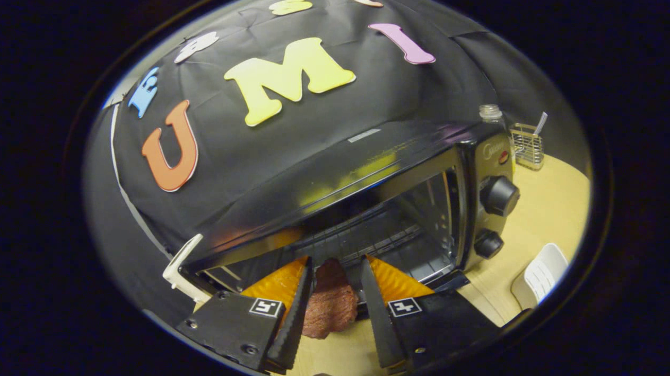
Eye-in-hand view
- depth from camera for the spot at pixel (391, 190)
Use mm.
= 88
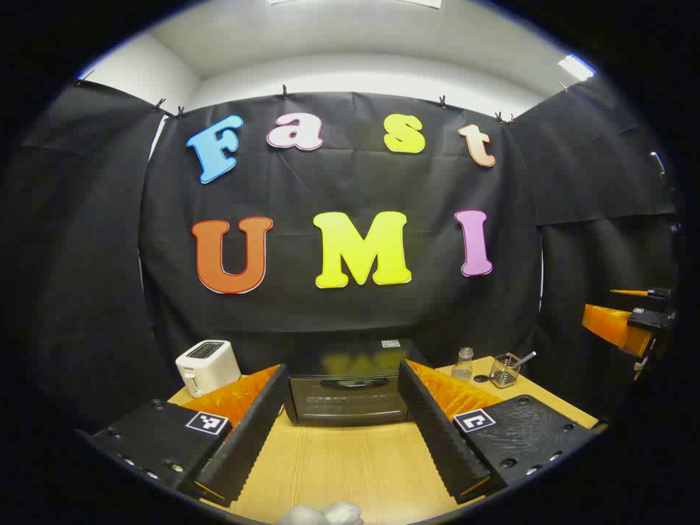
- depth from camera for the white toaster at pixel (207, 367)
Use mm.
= 470
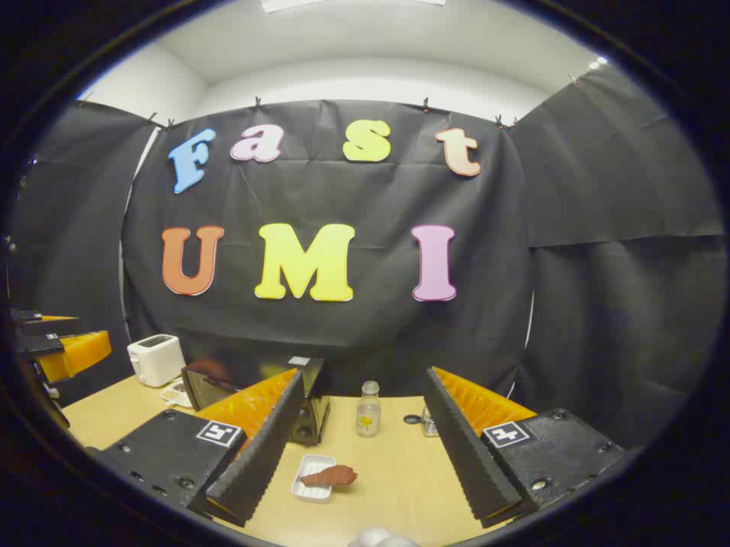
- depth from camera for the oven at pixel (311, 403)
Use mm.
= 432
